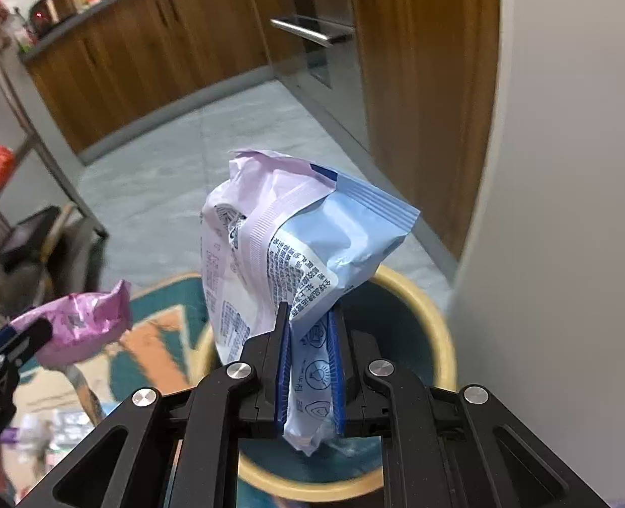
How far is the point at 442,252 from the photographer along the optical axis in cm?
55.7

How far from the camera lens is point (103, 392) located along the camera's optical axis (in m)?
0.322

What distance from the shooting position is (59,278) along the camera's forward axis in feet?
2.174

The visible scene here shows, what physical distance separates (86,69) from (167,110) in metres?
0.522

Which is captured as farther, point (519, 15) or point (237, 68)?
point (237, 68)

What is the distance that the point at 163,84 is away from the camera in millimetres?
1258

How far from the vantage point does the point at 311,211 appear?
0.121 m

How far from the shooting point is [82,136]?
125.8 cm

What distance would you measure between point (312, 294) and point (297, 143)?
979mm

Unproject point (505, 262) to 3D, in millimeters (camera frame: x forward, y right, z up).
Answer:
(209, 150, -8)

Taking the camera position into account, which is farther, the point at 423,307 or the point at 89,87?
the point at 89,87

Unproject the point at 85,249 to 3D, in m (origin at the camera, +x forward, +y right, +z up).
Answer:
(0.750, -0.679, 0.001)

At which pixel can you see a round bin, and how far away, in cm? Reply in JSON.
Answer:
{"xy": [437, 330], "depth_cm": 27.4}

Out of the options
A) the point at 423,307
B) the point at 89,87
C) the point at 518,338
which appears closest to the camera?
the point at 518,338

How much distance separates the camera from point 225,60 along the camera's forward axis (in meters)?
1.286

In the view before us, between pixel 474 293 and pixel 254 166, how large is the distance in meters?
0.241

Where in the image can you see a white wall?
[587, 152]

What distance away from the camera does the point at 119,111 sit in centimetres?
125.9

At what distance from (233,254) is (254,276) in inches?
0.95
